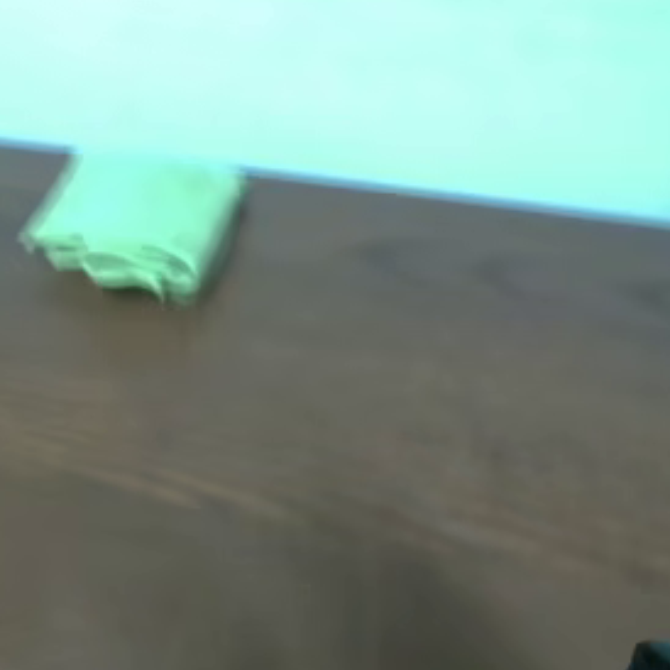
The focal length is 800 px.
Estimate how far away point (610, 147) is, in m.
0.611
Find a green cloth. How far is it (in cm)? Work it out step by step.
Pixel: (128, 226)
Opposite edges: (45, 203), (222, 238)
Size in the image = √((222 - 45)² + (238 - 203)²) = 180 px
Actual size ≈ 13.1 cm
Distance = focal length × actual size / size in the image = 800 × 13.1 / 180 = 58.2 cm
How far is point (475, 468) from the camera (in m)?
0.443
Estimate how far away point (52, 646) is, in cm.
36.4
